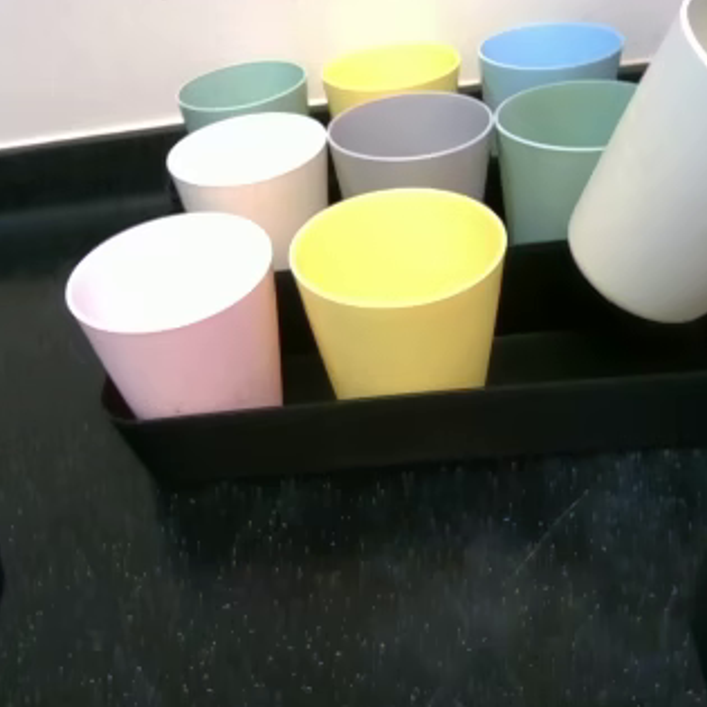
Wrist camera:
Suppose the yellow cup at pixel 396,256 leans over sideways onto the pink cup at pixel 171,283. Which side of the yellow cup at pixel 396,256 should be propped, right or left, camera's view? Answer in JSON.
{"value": "left"}

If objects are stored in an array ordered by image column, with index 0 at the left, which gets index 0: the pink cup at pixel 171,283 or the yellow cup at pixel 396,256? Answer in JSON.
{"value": "the pink cup"}

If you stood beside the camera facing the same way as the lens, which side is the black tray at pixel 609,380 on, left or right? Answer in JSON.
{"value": "right"}

